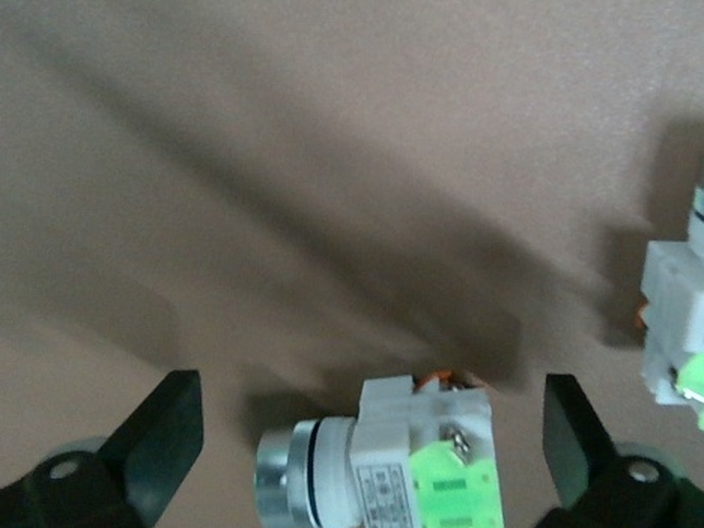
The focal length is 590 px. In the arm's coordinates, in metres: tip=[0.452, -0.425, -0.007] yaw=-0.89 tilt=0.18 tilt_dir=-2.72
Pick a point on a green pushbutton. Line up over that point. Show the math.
Green pushbutton: at (382, 476)
Going straight down, the gripper lands at: (374, 408)
Gap right in the picture ≈ 0.005 m
Gap up in the picture ≈ -0.002 m
Picture right, in the arm's axes = (cos(yaw), sin(yaw)) = (cos(-0.89), sin(-0.89)) = (0.629, -0.777)
Picture up, in the arm's axes = (-sin(yaw), cos(yaw)) = (0.777, 0.629)
Move = gap right × picture right + gap up × picture up = 0.005 × (0.629, -0.777) + (-0.002) × (0.777, 0.629) = (0.002, -0.005) m
Goal = tip + move = (0.452, -0.425) + (0.002, -0.005) = (0.454, -0.430) m
Distance to move = √(0.002² + (-0.005)²) = 0.005 m
Lined up before the move (within 0.02 m)? 0.005 < 0.02, so yes
